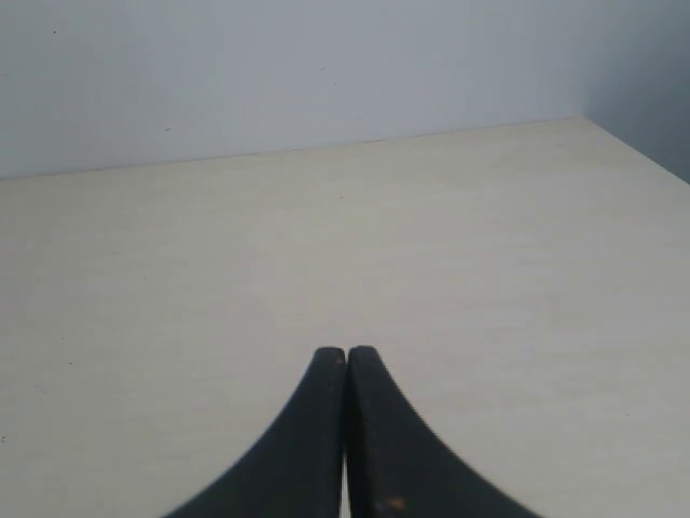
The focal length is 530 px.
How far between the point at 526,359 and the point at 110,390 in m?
0.274

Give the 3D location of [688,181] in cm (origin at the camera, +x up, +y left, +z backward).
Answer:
(7.9, -50.8, -79.0)

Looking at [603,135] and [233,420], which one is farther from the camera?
[603,135]

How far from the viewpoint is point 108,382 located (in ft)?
1.177

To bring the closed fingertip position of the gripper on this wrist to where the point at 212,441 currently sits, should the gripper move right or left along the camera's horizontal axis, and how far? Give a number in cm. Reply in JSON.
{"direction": "left", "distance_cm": 7.8}

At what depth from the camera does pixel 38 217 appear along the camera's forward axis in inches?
21.87

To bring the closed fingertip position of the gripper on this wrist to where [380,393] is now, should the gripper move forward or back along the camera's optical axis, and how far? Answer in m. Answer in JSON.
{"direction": "back", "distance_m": 0.026}

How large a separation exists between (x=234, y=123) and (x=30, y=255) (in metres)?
0.259

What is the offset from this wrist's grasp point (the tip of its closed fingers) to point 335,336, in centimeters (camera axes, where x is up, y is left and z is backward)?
(-3.8, 0.7, -25.9)

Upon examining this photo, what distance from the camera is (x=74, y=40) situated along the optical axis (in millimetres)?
557

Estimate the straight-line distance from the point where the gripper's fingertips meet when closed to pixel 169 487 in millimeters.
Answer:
222

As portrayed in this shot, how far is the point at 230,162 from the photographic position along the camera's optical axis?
64.1cm

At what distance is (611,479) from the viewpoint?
0.280m

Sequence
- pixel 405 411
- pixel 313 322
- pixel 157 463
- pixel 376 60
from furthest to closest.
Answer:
pixel 376 60 → pixel 313 322 → pixel 157 463 → pixel 405 411

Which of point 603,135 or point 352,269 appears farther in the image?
point 603,135

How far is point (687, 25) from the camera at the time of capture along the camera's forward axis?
0.630 meters

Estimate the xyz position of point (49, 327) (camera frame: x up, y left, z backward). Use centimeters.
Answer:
(-7.0, 22.4, -40.9)

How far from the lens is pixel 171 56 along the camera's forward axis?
578 millimetres

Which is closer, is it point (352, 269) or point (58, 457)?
point (58, 457)

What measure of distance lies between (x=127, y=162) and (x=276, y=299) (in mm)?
340

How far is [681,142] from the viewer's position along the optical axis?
29.12 inches

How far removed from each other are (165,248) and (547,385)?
341mm

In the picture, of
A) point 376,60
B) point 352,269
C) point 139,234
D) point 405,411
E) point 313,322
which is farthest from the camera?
point 376,60

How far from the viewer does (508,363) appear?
0.349m

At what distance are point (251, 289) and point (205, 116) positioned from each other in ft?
0.920

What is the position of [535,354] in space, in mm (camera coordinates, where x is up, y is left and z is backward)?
(-79, -127, -354)

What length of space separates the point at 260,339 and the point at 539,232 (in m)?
0.262
